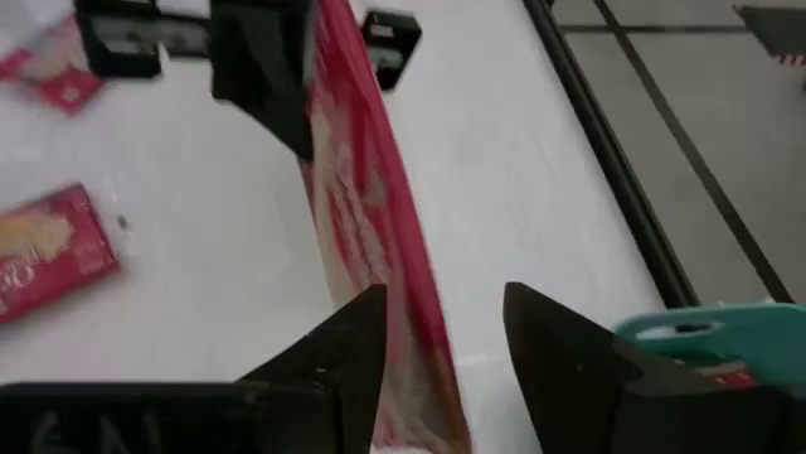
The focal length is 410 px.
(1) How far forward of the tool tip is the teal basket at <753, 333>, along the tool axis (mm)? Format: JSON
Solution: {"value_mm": 129}
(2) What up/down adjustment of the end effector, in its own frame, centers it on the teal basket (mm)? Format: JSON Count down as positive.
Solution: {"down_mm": 100}
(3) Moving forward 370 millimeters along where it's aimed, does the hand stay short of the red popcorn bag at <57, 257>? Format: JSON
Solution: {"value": false}
